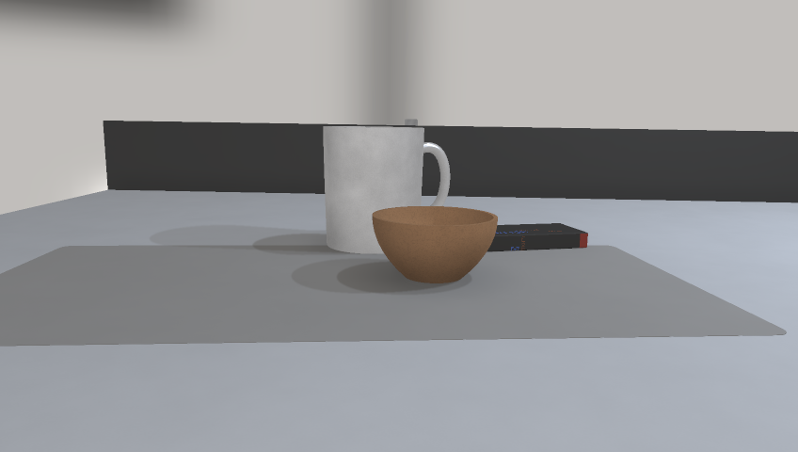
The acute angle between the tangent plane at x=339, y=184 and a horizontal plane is 88 degrees.
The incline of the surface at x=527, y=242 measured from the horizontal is 90 degrees.
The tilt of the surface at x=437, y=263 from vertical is 32 degrees.
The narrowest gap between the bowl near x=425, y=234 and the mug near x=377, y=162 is 0.033 meters.
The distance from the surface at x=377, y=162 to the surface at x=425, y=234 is 0.127 meters.
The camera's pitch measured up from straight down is 80 degrees.
